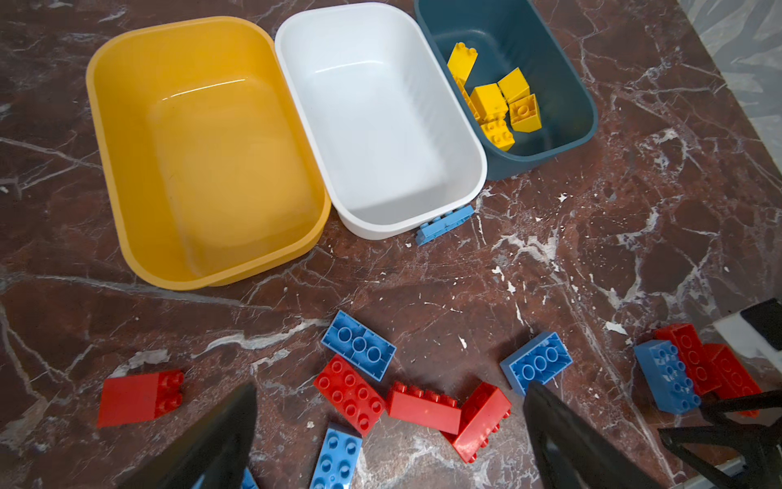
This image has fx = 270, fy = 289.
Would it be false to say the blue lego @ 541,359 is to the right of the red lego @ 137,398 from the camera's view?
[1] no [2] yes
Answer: [1]
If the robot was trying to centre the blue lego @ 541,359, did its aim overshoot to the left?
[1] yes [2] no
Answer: [1]
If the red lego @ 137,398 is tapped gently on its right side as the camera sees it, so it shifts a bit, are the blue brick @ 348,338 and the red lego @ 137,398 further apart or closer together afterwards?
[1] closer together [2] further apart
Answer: [2]
